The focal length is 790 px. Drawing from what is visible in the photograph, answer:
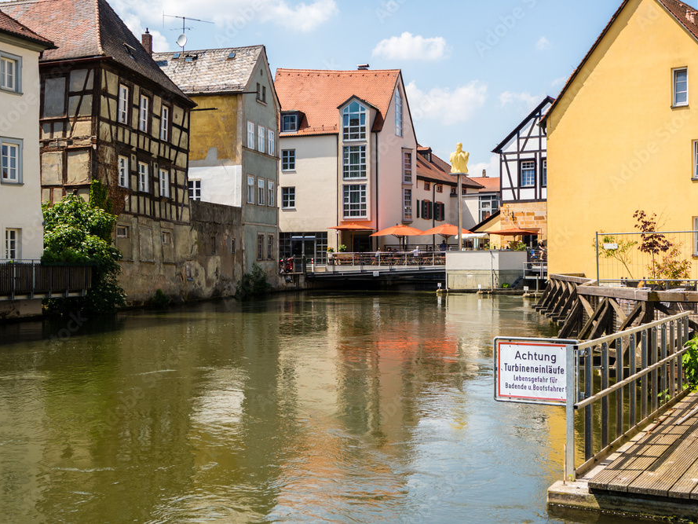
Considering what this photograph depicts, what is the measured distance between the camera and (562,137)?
27.3 meters

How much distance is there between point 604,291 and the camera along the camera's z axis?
1499 cm

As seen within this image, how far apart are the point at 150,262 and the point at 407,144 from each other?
33.2m

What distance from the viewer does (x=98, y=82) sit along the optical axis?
30.3m

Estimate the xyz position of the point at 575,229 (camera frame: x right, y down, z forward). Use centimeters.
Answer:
(766, -111, 2687)

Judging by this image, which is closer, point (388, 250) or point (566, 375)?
point (566, 375)

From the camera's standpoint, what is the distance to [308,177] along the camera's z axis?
57907 millimetres

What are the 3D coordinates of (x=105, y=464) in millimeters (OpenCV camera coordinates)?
(-2673, 2225, 8681)

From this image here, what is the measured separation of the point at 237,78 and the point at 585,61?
75.4 ft

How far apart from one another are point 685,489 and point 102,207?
27.2 meters

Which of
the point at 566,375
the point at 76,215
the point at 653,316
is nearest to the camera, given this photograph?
the point at 566,375

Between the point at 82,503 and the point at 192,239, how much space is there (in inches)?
1233

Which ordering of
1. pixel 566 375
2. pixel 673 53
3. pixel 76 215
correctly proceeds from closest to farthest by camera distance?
pixel 566 375, pixel 673 53, pixel 76 215

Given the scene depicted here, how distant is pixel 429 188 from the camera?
227 feet

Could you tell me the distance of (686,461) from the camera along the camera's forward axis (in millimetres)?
7105

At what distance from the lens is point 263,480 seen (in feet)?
26.6

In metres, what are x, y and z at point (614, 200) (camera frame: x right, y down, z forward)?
(8.53, -1.97, 25.58)

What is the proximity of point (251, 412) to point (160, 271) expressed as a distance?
24.2 metres

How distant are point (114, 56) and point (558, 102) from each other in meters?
16.8

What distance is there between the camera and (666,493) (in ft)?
21.0

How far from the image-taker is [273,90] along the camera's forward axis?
49325mm

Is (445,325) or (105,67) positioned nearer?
(445,325)

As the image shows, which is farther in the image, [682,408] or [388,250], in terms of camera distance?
[388,250]
